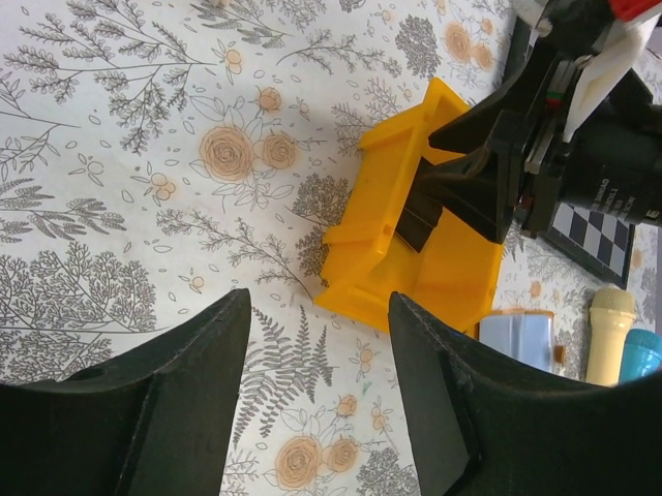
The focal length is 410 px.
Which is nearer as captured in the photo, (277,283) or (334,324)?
(277,283)

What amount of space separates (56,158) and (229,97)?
11.9cm

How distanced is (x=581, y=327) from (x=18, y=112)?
623mm

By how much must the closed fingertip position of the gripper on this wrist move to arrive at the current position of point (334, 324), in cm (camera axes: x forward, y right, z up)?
(18.1, 1.1, -4.2)

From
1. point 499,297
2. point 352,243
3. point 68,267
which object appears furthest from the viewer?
point 499,297

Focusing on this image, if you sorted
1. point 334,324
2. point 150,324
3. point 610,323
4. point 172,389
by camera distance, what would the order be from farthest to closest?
point 610,323 > point 334,324 > point 150,324 > point 172,389

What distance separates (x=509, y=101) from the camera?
0.24 meters

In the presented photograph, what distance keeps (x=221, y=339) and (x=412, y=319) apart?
0.171 feet

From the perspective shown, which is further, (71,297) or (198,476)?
(71,297)

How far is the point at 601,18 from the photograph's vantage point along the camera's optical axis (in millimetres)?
138

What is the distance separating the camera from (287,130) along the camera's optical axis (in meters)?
0.31

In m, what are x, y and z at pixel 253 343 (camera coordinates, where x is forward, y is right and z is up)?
(0.294, -0.050, -0.067)

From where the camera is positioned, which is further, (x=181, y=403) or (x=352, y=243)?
(x=352, y=243)

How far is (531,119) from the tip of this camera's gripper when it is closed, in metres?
0.13

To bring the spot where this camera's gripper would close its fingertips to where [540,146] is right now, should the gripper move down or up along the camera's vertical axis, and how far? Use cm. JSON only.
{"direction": "up", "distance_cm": 6.6}

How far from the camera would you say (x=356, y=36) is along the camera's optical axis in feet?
1.15

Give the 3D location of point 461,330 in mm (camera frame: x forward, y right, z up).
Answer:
(315, 108, -62)

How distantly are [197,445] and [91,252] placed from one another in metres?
0.20

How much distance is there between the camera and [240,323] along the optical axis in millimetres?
134

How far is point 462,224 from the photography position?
13.92 inches

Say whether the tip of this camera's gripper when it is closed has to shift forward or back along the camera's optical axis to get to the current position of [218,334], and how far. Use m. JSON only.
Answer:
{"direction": "back", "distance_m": 0.044}

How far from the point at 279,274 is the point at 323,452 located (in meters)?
0.15

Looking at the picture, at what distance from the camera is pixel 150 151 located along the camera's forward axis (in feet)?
0.86

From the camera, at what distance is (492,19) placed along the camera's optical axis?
0.45 metres

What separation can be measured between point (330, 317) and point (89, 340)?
170mm

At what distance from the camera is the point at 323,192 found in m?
0.33

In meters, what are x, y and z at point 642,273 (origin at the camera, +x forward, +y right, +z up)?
(0.631, 0.504, -0.035)
